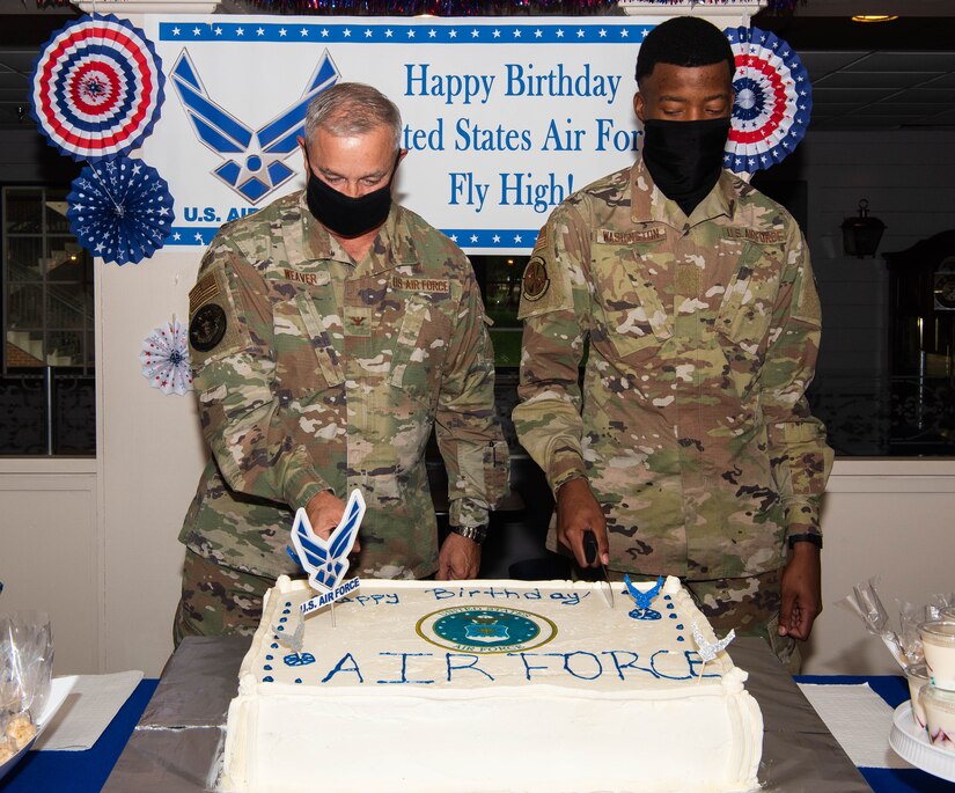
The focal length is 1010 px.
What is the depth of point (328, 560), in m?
1.407
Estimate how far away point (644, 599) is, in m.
1.496
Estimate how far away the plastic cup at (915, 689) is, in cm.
122.4
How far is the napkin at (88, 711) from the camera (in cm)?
144.5
